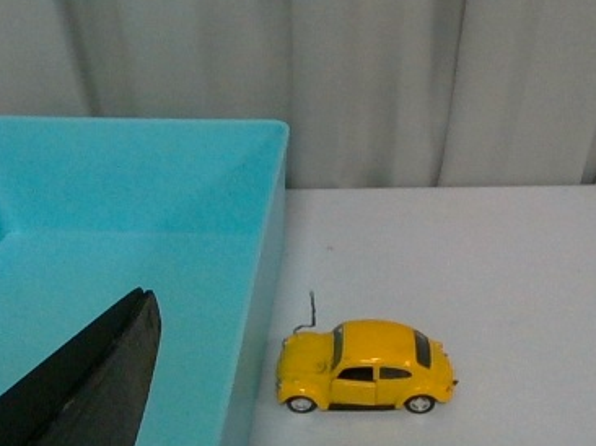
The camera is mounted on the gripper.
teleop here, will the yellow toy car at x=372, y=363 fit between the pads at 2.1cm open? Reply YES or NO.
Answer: NO.
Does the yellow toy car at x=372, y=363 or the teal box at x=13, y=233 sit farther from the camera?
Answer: The teal box.
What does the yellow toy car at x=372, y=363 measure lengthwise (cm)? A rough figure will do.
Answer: Approx. 10cm.
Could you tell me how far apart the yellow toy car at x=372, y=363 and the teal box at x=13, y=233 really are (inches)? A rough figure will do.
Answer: Approx. 13in.
